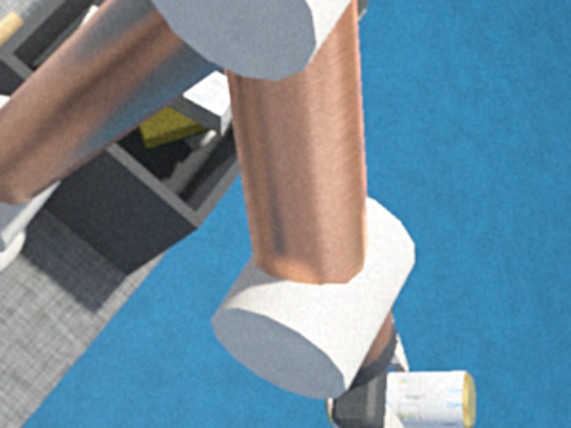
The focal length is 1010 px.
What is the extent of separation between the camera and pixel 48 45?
1229 millimetres

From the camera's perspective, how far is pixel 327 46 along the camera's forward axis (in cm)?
55.9

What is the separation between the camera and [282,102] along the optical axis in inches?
22.59

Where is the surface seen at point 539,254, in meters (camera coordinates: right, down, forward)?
(0.676, 0.108, 2.674)

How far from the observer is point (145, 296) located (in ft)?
6.966

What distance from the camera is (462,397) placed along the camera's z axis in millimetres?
894

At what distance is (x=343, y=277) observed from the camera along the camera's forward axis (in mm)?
659

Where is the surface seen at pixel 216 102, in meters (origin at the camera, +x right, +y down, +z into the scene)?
(-0.075, -0.121, 1.107)

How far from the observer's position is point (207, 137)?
1.245 m

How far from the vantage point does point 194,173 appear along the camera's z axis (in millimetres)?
1298

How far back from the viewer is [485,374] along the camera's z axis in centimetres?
248.2
